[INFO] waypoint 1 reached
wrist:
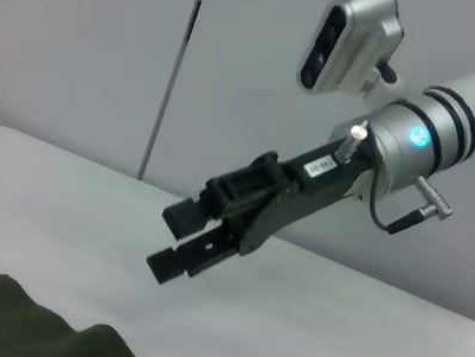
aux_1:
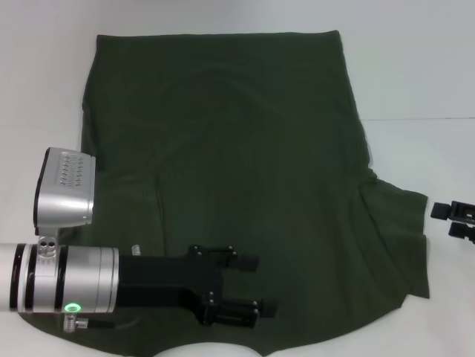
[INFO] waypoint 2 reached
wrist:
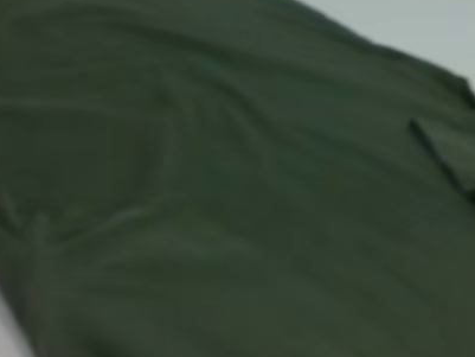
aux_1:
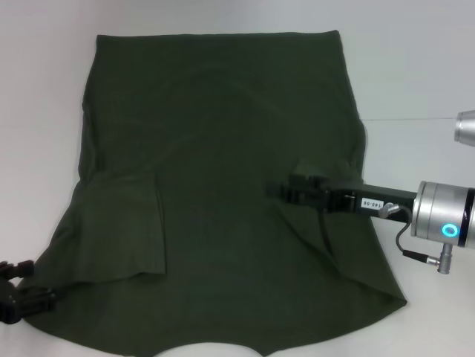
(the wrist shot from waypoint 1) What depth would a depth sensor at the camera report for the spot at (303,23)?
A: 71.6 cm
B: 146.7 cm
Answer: A: 71.6 cm
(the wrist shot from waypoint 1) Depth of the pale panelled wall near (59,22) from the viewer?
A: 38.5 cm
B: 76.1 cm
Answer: B: 76.1 cm
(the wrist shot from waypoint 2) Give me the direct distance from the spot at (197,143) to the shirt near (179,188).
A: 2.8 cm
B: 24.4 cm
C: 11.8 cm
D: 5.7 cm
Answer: D: 5.7 cm
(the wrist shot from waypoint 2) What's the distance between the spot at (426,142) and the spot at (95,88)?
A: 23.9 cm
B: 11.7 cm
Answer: A: 23.9 cm
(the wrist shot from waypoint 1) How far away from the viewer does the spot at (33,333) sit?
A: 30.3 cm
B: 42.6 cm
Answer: B: 42.6 cm
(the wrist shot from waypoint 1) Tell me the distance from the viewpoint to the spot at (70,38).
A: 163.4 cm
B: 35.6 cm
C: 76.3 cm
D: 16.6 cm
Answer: C: 76.3 cm
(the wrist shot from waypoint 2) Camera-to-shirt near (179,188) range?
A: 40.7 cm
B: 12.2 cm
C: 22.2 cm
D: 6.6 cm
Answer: A: 40.7 cm
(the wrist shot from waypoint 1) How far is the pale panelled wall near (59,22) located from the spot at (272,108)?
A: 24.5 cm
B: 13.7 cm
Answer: A: 24.5 cm
